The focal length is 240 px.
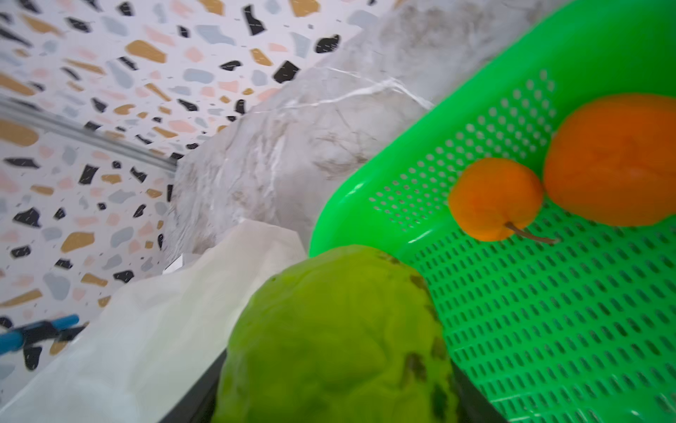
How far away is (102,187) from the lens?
0.631m

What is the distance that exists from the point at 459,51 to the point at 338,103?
0.162 meters

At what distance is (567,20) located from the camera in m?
0.122

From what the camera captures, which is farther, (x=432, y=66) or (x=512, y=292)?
(x=432, y=66)

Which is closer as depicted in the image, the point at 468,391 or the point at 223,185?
the point at 468,391

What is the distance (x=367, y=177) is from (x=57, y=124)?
803 millimetres

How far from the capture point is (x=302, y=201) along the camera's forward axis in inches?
13.91

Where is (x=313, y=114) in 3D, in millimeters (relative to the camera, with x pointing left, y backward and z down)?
(32, -382, -143)

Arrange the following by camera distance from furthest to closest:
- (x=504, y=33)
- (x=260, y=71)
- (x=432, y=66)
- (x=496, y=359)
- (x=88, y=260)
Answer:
(x=88, y=260), (x=260, y=71), (x=432, y=66), (x=504, y=33), (x=496, y=359)

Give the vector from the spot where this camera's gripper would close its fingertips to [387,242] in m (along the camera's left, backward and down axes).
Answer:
(-0.053, -0.135, -0.021)

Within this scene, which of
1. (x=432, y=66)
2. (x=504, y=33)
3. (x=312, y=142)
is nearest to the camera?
(x=504, y=33)

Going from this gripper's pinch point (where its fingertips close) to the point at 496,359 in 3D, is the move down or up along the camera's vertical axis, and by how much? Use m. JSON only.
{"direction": "down", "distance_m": 0.055}

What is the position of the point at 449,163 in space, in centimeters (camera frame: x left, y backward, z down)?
(-8.5, -17.3, -3.1)

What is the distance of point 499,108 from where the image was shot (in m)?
0.146

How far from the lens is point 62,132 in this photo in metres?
0.571

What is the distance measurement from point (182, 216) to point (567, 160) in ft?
2.339

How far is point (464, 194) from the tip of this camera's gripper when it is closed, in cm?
13.3

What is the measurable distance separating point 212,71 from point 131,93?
0.670 ft

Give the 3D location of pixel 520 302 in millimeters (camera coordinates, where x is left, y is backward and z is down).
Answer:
(-140, -176, 64)

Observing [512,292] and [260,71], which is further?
[260,71]

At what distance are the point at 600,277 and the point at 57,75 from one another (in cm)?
82.3

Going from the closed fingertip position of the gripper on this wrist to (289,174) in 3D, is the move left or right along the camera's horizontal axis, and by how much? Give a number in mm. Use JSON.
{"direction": "left", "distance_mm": 70}

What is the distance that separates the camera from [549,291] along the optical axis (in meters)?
0.168

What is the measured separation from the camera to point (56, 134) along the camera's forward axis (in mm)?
569

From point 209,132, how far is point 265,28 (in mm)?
341

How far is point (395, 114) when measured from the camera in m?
0.287

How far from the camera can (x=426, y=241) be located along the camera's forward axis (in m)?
0.226
